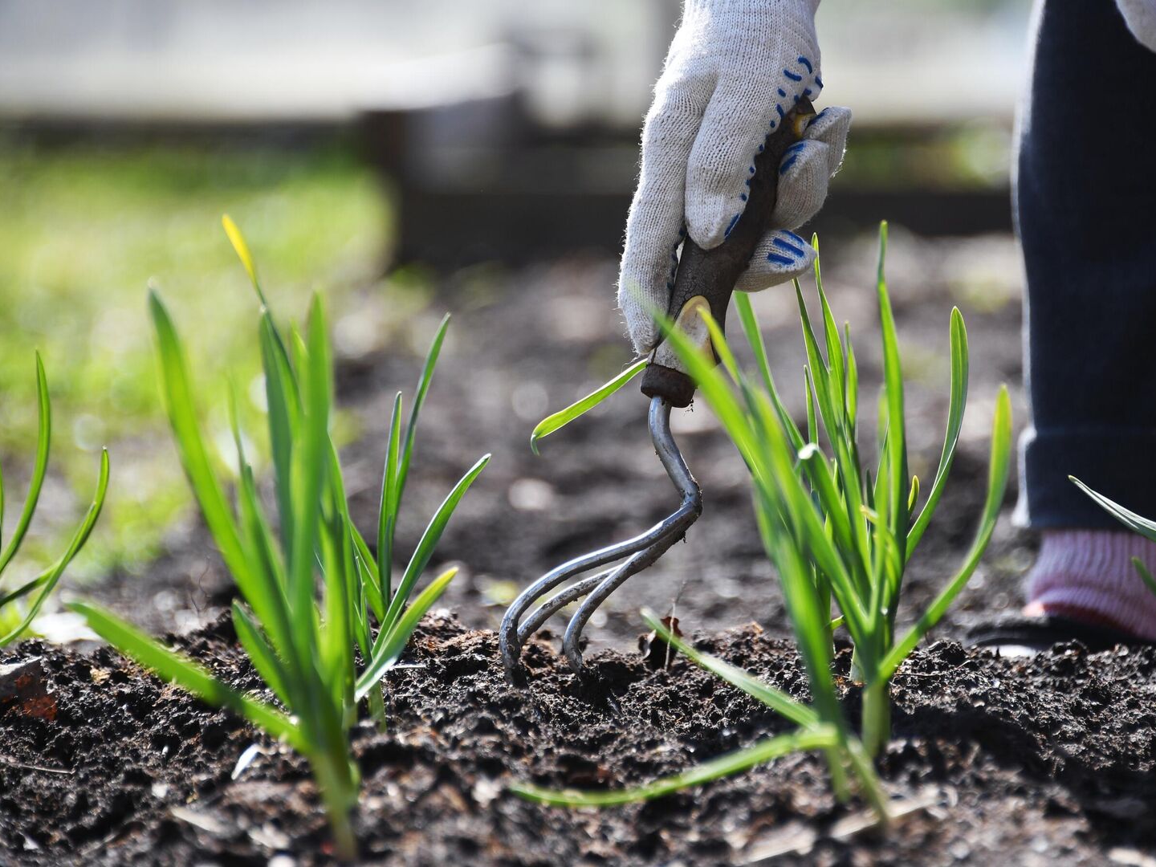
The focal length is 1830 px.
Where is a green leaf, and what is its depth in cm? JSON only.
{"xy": [693, 773], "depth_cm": 72.6}
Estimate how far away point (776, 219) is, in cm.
93.9
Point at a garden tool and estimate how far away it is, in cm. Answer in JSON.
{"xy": [666, 395], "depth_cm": 87.4}
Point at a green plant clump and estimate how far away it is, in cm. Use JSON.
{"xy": [299, 555], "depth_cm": 68.9}
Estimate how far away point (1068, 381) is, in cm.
110.1
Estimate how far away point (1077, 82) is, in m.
1.07
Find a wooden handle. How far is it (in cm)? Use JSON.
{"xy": [721, 264], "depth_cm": 89.1}
